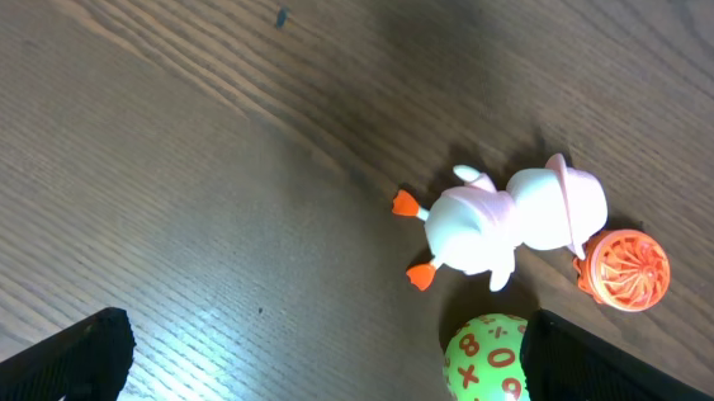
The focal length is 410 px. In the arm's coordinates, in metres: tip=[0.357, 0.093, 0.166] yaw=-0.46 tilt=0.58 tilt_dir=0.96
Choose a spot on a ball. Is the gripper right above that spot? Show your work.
Ball: at (485, 376)
Spot straight below the gripper: (291, 267)
Error right in the picture: about 0.101 m
Error up in the picture: about -0.051 m
Picture right, in the arm's axes = (cos(yaw), sin(yaw)) = (cos(-0.46), sin(-0.46)) = (0.896, -0.444)
Picture up, in the arm's axes = (-sin(yaw), cos(yaw)) = (0.444, 0.896)
Move = error right * picture right + error up * picture up = 0.101 * (0.896, -0.444) + (-0.051) * (0.444, 0.896) = (0.068, -0.091) m
Goal = tip + move = (0.357, 0.093) + (0.068, -0.091) = (0.425, 0.002) m
Distance to move = sqrt(0.068^2 + (-0.091)^2) = 0.114 m
Lined up (within 0.02 m)? 0.114 >= 0.02, so no
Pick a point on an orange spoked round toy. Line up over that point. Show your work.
Orange spoked round toy: at (623, 268)
Spot straight below the gripper: (291, 267)
Error right in the picture: about 0.211 m
Error up in the picture: about 0.002 m
Picture right, in the arm's axes = (cos(yaw), sin(yaw)) = (cos(-0.46), sin(-0.46)) = (0.896, -0.444)
Picture up, in the arm's axes = (-sin(yaw), cos(yaw)) = (0.444, 0.896)
Move = error right * picture right + error up * picture up = 0.211 * (0.896, -0.444) + 0.002 * (0.444, 0.896) = (0.190, -0.092) m
Goal = tip + move = (0.357, 0.093) + (0.190, -0.092) = (0.547, 0.001) m
Distance to move = sqrt(0.190^2 + (-0.092)^2) = 0.211 m
Lined up already (within 0.02 m)? 0.211 >= 0.02, so no
